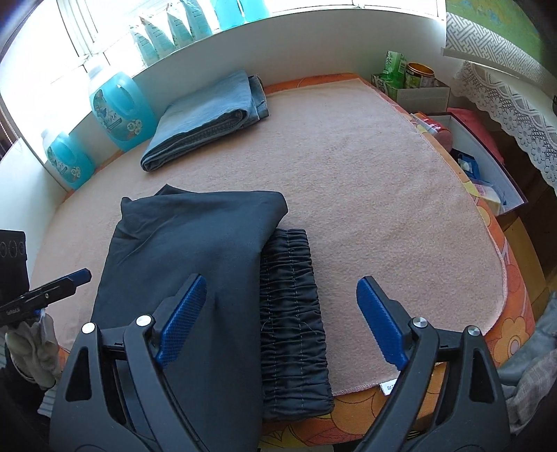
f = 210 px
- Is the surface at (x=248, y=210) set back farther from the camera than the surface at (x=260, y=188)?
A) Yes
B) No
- B
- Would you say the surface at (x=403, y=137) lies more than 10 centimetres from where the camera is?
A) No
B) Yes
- B
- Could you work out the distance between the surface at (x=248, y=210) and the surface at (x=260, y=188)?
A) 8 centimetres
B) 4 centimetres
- A
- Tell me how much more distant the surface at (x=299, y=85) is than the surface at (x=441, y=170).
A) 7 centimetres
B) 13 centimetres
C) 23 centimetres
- C
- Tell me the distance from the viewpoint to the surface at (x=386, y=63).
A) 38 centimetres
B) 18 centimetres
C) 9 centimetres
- A
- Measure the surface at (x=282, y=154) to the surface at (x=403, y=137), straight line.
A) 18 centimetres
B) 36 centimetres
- A
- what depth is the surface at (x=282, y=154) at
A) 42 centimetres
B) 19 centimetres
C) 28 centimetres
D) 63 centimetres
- C
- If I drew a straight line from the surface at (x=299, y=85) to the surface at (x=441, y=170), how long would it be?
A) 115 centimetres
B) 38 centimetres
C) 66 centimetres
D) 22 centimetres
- B
